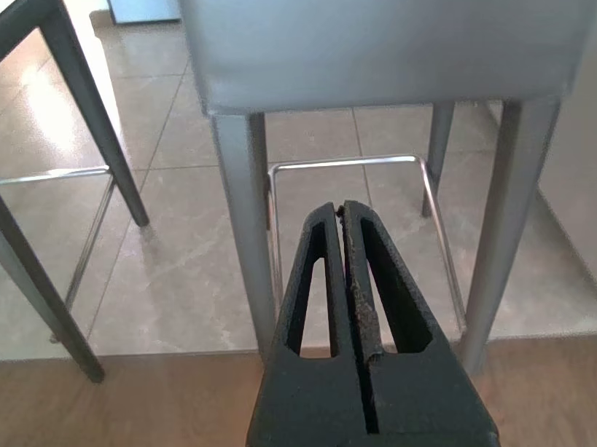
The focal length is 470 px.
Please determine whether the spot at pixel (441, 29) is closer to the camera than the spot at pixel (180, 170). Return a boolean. True
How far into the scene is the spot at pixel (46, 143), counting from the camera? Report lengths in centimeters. 144cm
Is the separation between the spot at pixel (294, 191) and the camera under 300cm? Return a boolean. True
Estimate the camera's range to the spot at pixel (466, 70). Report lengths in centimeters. 44cm
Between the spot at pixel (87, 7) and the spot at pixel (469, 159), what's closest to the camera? The spot at pixel (469, 159)
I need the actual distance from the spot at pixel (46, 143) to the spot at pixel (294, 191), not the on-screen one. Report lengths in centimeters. 82cm
